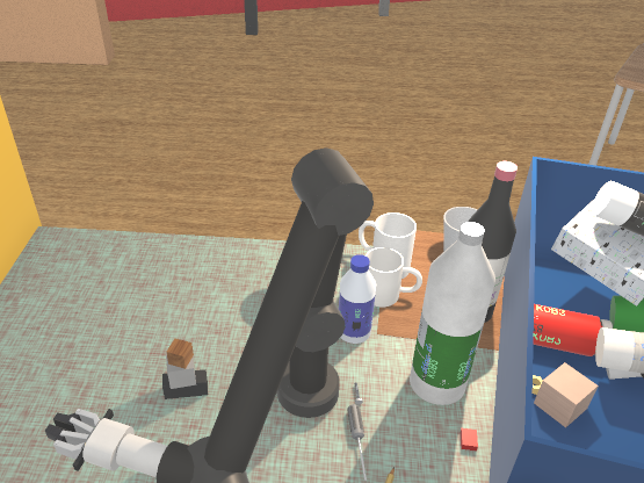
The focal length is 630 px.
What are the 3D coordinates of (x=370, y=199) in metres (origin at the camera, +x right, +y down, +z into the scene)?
(0.056, -0.049, 0.742)

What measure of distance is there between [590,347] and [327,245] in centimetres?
53.6

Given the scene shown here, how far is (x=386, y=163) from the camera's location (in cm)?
279.7

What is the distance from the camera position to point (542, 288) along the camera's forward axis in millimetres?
1200

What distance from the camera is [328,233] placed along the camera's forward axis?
0.74 metres

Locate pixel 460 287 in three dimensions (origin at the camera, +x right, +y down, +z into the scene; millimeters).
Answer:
(180, 60, 844)

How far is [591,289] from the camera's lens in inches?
47.33

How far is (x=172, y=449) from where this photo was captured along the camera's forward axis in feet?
2.56

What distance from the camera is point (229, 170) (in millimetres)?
2724

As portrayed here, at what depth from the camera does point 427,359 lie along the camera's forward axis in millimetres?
945

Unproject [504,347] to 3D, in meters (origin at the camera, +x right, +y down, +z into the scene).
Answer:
(0.285, 0.167, 1.018)

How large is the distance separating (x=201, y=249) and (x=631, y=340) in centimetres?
77.2

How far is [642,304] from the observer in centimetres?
103.9

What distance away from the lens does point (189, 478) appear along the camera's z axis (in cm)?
76.2
